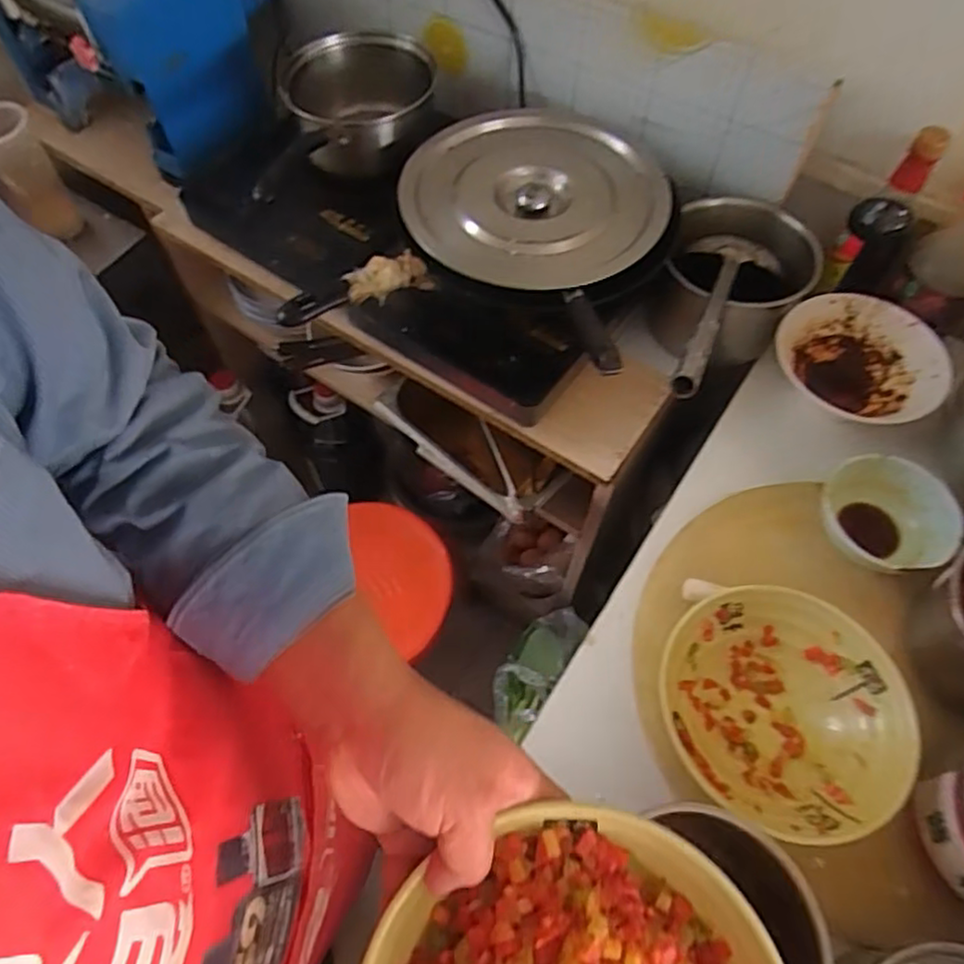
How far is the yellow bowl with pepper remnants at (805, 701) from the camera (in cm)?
55.7
